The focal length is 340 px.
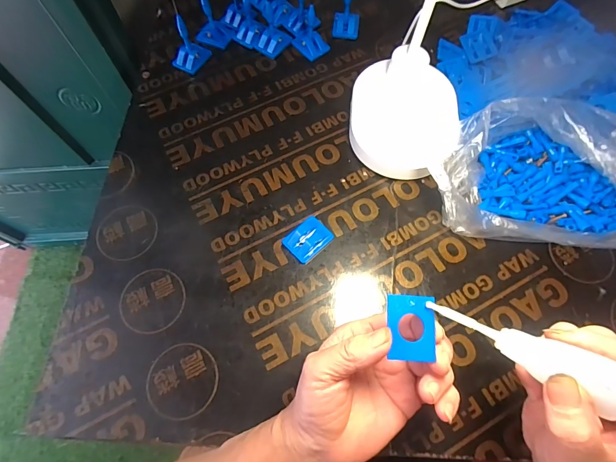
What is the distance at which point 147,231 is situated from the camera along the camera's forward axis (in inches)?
14.17

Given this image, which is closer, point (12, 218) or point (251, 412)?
point (251, 412)

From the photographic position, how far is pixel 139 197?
14.86 inches

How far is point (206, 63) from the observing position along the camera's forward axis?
0.454 meters

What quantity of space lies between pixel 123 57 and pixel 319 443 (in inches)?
26.11

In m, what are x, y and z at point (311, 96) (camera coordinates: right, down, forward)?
(0.004, -0.169, 0.431)

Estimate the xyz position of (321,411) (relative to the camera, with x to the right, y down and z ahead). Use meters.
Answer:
(0.008, 0.118, 0.219)

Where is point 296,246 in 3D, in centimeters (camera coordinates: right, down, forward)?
(-1.2, 1.6, 34.5)

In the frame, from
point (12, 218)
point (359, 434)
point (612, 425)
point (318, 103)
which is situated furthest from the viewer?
point (12, 218)

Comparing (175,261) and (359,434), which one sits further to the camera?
(175,261)

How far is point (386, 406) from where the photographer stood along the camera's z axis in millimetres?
245

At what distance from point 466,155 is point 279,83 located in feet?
0.812

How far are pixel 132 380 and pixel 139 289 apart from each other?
84mm

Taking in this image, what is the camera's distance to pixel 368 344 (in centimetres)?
21.1

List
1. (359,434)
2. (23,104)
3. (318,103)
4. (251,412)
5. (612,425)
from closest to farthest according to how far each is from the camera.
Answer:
(612,425) < (359,434) < (251,412) < (318,103) < (23,104)

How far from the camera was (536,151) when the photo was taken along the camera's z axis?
383 mm

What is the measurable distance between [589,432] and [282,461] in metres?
0.186

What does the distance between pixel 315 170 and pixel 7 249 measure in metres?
1.479

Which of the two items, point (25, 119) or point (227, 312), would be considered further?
point (25, 119)

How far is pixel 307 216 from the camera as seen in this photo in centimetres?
36.2

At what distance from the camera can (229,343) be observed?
312mm

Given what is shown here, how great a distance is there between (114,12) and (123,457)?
42.54 inches

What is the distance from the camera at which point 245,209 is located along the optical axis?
14.48 inches
